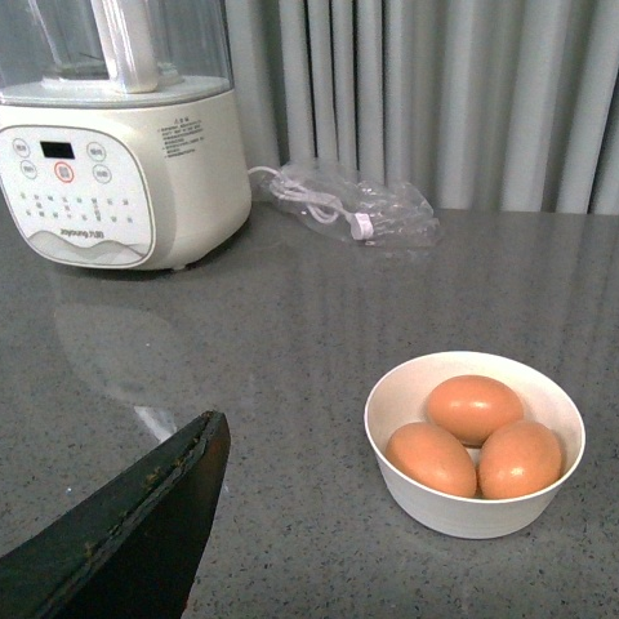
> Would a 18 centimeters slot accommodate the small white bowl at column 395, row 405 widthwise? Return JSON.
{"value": true}
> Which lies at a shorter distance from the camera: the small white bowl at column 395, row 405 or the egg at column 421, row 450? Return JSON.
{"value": "egg"}
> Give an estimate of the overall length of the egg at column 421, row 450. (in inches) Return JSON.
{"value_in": 2.0}
